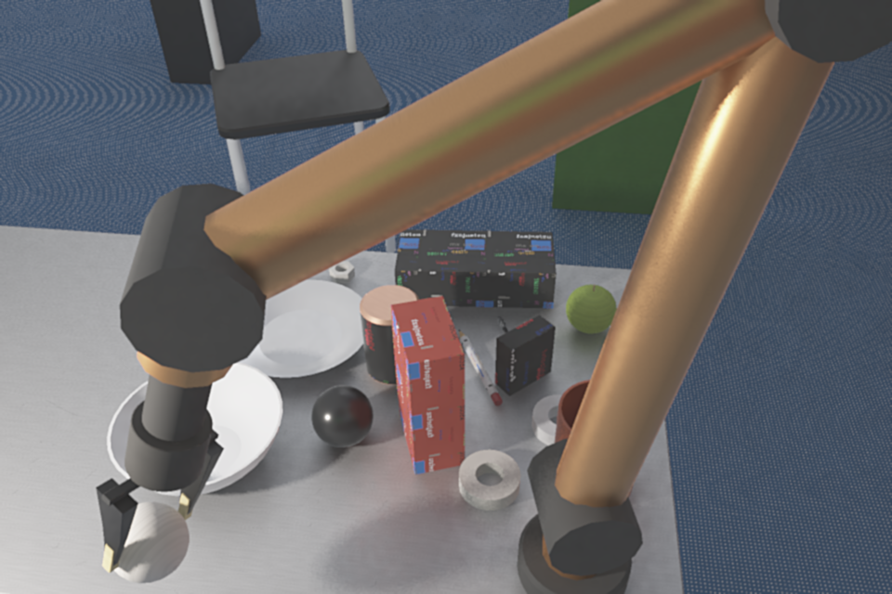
the marker at column 480, row 369 camera depth (cm):
98.6
the nut at column 342, row 272 depth (cm):
113.7
estimated depth of the surface at column 199, row 268 (cm):
44.0
far object the surface at column 282, row 167 vs the surface at column 63, row 350:
surface at column 282, row 167
camera-to-surface at column 776, row 194 distance (cm):
247.8
3D dist the marker at column 480, row 369 to the nut at column 342, row 272 (cm):
28.0
the surface at column 460, row 75 behind the box at column 524, row 355 (depth) (cm):
228.8
